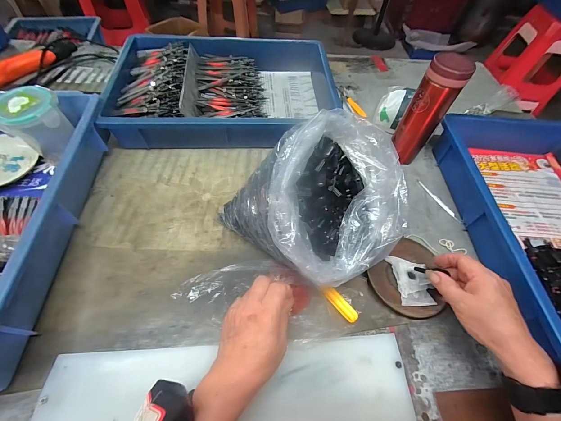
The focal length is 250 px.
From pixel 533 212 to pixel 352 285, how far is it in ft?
1.24

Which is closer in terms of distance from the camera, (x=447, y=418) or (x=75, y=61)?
(x=447, y=418)

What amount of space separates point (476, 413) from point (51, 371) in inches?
19.07

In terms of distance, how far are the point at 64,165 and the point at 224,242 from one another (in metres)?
0.24

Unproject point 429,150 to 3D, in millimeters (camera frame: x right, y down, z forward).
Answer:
(316, -127, 538)

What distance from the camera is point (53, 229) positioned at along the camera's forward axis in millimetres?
329

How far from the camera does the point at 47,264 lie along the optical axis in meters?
0.32

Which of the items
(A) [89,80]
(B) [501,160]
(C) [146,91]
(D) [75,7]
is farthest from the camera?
(D) [75,7]

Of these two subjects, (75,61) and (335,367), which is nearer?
(335,367)

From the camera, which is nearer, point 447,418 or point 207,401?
point 207,401

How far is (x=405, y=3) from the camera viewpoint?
201.0 centimetres

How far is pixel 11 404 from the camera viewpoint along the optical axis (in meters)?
0.27

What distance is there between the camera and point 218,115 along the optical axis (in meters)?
0.47

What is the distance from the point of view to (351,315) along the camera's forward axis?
1.063ft

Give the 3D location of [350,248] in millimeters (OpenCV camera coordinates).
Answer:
(87, 46, 312)

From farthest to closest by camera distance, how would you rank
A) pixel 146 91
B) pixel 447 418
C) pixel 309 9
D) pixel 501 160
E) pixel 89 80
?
pixel 309 9, pixel 89 80, pixel 501 160, pixel 146 91, pixel 447 418

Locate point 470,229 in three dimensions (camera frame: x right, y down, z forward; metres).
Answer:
(0.316, 0.032, 0.421)

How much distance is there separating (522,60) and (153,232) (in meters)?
2.31

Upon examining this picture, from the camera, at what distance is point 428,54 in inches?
83.71

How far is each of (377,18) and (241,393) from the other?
2732 mm

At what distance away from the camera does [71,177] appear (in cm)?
36.1

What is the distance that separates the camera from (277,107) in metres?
0.57

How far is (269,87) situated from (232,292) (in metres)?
0.49
